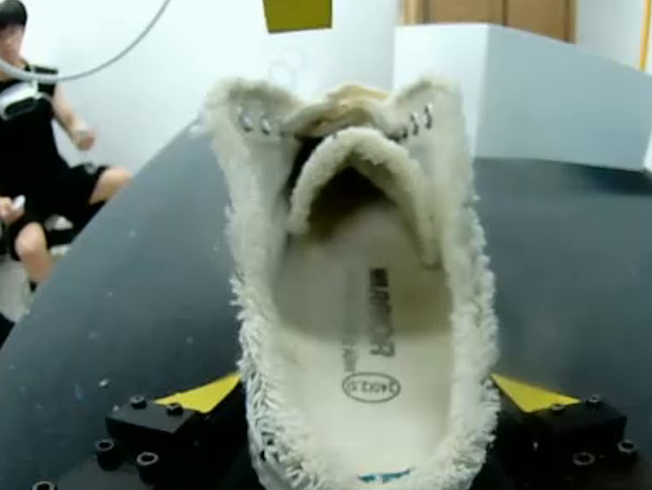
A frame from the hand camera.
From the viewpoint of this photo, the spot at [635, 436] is 8.6cm away.
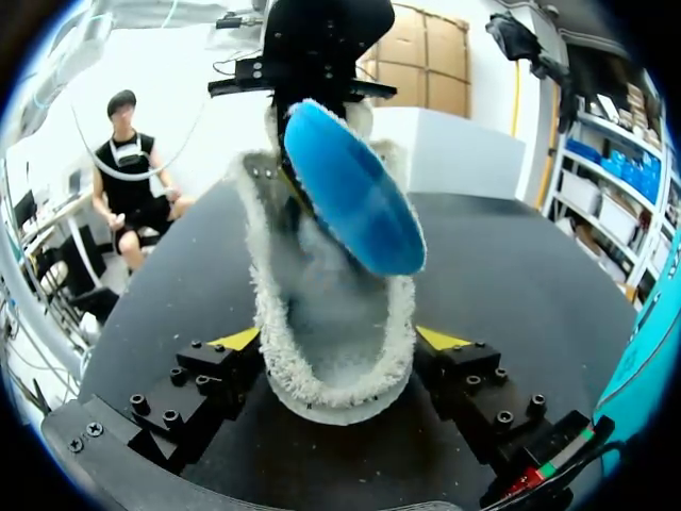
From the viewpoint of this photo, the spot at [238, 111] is 118.6cm away.
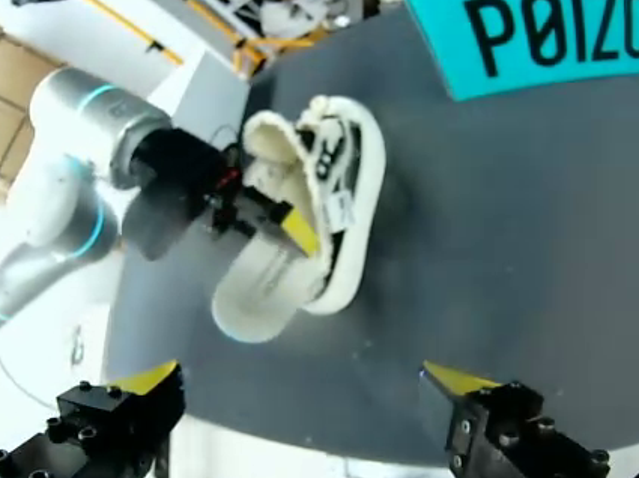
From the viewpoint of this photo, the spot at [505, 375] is 20.5cm away.
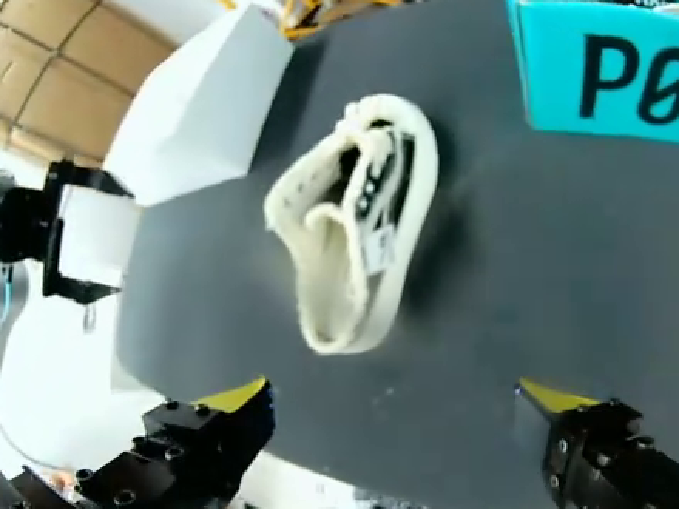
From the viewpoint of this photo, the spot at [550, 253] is 23.4cm away.
